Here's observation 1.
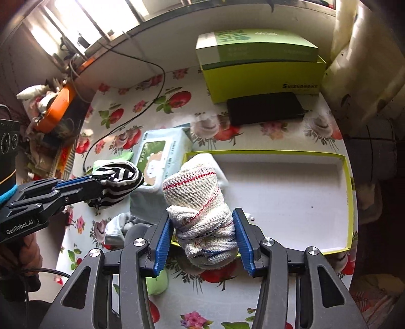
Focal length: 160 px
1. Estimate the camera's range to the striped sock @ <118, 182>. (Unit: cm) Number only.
13.2
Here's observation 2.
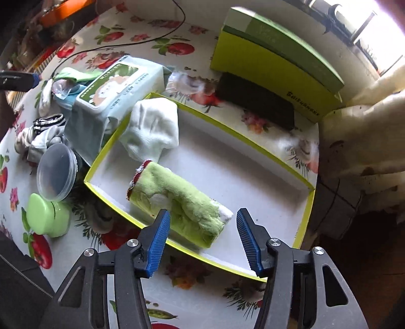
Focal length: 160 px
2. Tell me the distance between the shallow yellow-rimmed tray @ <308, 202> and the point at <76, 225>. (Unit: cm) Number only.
34.1
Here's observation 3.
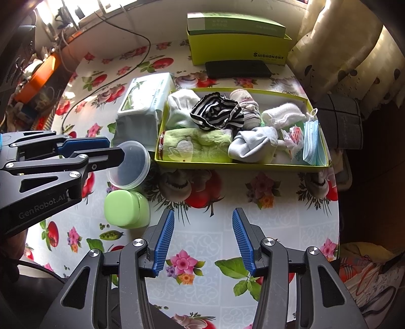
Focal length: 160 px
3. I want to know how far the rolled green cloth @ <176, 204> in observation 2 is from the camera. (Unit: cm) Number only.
15.2
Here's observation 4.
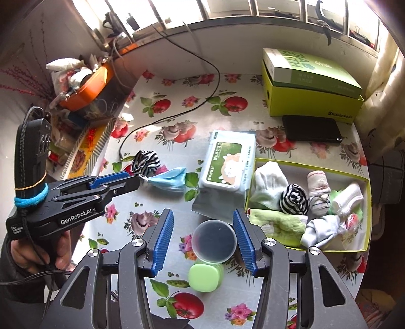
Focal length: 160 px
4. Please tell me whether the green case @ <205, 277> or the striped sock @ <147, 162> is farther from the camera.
striped sock
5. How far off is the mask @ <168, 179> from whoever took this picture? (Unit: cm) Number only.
32.6
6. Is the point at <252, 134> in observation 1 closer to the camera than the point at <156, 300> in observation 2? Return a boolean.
False
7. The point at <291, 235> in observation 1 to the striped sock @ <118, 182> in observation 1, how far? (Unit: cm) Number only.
23.8
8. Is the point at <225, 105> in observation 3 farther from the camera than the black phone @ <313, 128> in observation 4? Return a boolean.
False
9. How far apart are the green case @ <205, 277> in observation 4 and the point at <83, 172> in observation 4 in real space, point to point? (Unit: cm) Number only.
50.1
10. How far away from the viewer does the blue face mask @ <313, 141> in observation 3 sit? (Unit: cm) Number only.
19.9
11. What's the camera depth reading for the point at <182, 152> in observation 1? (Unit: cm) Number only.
25.5
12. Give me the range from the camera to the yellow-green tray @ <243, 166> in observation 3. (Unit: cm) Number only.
21.7
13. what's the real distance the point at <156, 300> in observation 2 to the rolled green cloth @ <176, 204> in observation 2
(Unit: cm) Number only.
14.5
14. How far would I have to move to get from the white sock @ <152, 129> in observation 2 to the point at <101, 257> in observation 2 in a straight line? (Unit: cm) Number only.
14.6
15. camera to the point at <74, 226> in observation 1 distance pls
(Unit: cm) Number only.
34.2
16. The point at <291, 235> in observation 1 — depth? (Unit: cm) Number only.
19.3
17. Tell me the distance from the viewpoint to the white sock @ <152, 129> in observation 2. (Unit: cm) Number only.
17.2
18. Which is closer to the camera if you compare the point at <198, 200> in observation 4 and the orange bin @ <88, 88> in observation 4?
point at <198, 200> in observation 4
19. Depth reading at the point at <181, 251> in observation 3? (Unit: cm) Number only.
20.9
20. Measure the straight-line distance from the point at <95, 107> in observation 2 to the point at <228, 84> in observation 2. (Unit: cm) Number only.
22.3
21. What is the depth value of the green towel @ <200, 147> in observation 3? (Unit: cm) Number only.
22.8
